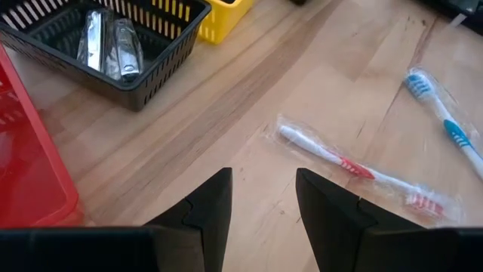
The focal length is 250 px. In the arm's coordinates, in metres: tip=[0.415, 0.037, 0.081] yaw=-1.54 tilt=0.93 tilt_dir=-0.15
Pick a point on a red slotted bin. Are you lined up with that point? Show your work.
Red slotted bin: at (31, 163)
Where the gripper would land if lowered vertically: (231, 224)
Offset right in the image ≈ -0.143 m
Offset up in the image ≈ 0.033 m
Image right, in the arm's axes = (cos(yaw), sin(yaw)) = (cos(-1.54), sin(-1.54)) = (0.031, -1.000)
Image up, in the arm's axes = (-sin(yaw), cos(yaw)) = (1.000, 0.031)
Move = offset right × image right + offset up × image up = -0.143 × (0.031, -1.000) + 0.033 × (1.000, 0.031) = (0.029, 0.144) m
Goal = tip + move = (0.415, 0.037) + (0.029, 0.144) = (0.444, 0.181) m
Distance to move = √(0.029² + 0.144²) = 0.147 m
Lined up (within 0.02 m)? 0.147 ≥ 0.02, so no
